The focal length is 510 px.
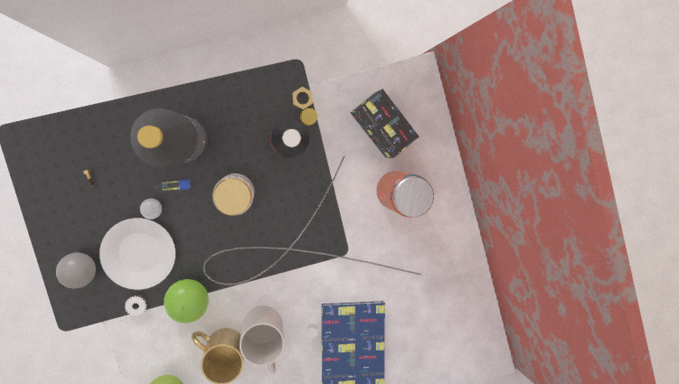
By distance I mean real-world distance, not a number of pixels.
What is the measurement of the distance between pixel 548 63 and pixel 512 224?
0.354 m

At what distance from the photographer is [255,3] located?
4.606 ft

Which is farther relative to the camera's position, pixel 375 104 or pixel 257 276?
pixel 257 276

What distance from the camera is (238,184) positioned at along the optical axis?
0.911m

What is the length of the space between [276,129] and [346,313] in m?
0.417

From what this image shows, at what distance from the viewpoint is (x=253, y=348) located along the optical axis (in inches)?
39.98

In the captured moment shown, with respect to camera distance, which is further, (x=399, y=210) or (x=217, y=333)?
(x=217, y=333)

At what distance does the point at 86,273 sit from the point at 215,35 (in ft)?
3.171

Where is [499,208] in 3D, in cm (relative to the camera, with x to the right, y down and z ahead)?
(30.9, 3.1, 98.3)

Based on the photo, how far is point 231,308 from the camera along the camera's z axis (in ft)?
3.404

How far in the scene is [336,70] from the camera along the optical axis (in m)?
1.768

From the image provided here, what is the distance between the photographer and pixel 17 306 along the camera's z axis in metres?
1.689

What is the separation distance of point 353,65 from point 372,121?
86.2cm

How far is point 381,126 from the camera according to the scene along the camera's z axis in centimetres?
97.4

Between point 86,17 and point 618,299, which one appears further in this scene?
point 86,17

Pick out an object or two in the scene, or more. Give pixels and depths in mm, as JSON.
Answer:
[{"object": "gear", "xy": [134, 309], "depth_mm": 997}, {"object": "ball", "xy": [151, 209], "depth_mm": 959}, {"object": "plate", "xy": [137, 253], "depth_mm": 997}, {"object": "jar", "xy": [233, 194], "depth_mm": 912}]

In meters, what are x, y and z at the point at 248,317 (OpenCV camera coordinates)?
(-0.180, 0.248, 1.005)

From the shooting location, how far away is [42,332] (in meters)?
1.707
